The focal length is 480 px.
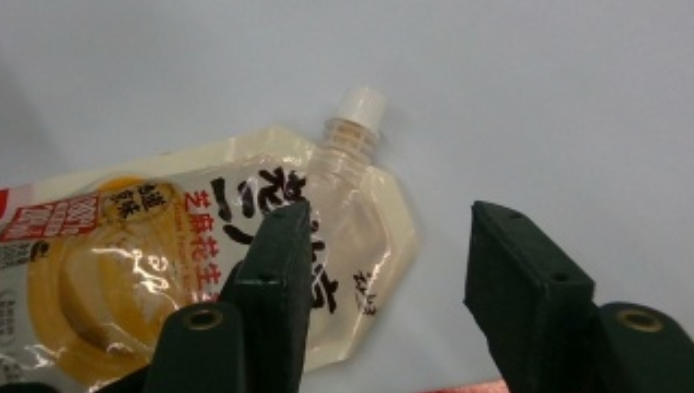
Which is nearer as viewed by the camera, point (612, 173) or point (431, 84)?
point (612, 173)

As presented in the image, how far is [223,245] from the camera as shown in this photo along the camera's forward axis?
0.532 feet

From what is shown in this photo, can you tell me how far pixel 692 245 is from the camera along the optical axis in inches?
6.95

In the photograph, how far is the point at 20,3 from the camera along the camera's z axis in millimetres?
236

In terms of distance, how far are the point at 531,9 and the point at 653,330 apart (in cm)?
21.0

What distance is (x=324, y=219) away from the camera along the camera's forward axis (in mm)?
173

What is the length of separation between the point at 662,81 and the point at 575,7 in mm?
56

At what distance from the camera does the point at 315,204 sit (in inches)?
6.91

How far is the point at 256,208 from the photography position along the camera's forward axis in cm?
17.5

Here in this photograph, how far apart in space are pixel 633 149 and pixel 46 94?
253mm

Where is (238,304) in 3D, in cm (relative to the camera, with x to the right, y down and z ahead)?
(-1.7, 1.7, 7.3)

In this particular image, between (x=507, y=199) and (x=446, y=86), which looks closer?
(x=507, y=199)

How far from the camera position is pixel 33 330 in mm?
140

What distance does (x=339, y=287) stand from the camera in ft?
0.530

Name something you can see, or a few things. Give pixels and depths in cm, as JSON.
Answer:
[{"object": "pouch", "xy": [160, 265], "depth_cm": 15.4}]

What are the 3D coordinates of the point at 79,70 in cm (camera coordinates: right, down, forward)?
(-12.1, -5.7, 21.5)

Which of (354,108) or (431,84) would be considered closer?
(354,108)

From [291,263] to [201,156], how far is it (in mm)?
124
